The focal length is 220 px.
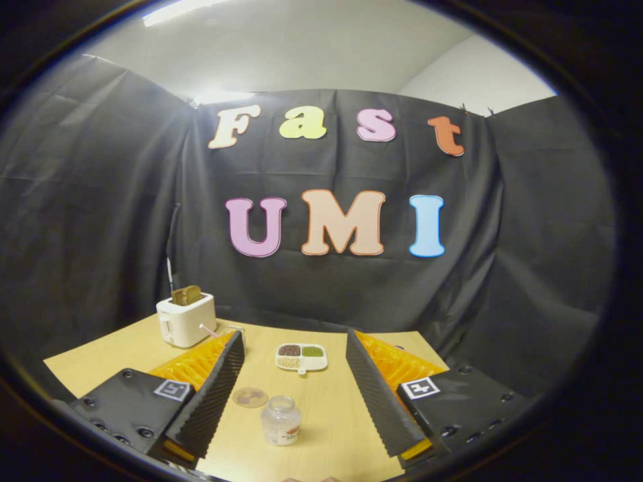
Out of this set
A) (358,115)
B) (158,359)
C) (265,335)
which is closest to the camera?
(158,359)

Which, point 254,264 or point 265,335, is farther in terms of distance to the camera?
point 254,264

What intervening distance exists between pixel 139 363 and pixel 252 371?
1.162 ft

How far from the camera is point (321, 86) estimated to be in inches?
38.55

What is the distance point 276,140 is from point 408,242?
0.827 metres

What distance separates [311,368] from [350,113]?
125.4 centimetres

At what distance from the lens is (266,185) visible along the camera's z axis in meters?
0.976

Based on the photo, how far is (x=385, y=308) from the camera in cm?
87.7

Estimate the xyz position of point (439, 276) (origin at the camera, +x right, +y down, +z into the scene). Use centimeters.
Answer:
(49.6, 16.4, 81.7)

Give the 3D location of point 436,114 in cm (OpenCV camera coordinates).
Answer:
(64.9, -79.7, 88.0)

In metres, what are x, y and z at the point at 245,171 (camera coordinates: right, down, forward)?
(-0.370, -0.405, 0.999)

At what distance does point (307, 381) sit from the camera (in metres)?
0.462

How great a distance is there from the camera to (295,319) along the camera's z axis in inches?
37.26

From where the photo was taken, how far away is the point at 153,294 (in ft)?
2.915

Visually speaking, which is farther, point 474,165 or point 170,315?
point 474,165

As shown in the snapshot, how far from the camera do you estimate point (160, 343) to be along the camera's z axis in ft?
1.707

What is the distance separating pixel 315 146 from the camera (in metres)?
0.953

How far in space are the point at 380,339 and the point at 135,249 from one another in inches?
47.19

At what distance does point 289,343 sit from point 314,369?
18.7cm

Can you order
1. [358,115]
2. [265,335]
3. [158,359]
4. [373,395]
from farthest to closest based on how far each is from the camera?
[358,115] > [265,335] > [158,359] > [373,395]

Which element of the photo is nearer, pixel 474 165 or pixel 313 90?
pixel 474 165

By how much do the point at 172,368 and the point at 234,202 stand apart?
1033 millimetres

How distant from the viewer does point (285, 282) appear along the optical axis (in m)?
0.951
